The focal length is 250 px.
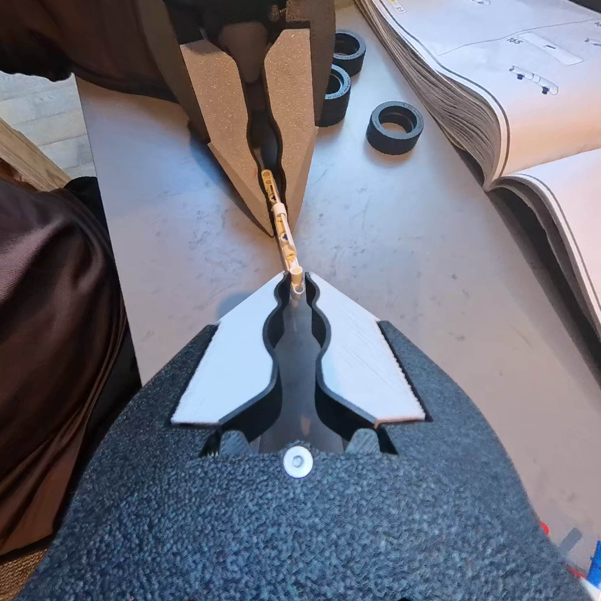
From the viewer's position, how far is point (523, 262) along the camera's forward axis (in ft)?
0.59

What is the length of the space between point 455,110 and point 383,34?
0.403ft

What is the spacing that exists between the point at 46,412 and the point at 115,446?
0.707ft

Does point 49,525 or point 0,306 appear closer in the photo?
point 0,306

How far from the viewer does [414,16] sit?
24.0 cm

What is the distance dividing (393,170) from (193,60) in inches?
5.93

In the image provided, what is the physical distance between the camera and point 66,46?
7.89 inches

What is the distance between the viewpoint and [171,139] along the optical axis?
0.669 ft

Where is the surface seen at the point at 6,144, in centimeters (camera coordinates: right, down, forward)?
(-71.4, -37.9, 61.3)

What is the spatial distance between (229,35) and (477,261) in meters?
0.20

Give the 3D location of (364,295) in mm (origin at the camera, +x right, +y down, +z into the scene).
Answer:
(43, -3, 169)

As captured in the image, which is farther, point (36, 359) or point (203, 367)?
point (36, 359)

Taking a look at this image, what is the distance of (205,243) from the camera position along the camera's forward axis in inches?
6.97

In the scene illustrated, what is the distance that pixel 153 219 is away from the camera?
7.13 inches

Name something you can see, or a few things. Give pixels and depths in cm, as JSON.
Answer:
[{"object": "beam", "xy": [271, 188], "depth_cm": 16.3}, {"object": "open instruction booklet", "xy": [520, 97], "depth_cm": 17.8}, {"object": "white connector", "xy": [296, 276], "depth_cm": 14.2}]

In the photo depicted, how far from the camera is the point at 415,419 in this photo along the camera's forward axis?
6.4cm

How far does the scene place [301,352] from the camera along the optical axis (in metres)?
0.16

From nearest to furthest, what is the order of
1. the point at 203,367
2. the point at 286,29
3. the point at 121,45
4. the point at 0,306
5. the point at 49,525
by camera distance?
1. the point at 203,367
2. the point at 286,29
3. the point at 0,306
4. the point at 121,45
5. the point at 49,525
